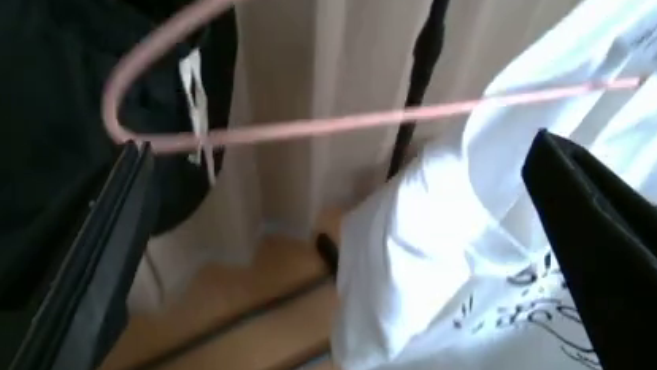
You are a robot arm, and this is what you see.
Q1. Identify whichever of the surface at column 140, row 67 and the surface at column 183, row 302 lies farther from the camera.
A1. surface at column 183, row 302

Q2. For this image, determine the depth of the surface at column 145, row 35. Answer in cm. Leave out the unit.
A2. 35.5

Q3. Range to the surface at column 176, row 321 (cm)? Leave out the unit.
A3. 124.1

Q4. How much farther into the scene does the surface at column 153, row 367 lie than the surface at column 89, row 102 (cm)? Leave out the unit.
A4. 82.8

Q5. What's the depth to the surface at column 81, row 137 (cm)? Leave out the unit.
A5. 34.2

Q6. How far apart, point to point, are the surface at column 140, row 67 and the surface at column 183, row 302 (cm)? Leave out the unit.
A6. 100.5

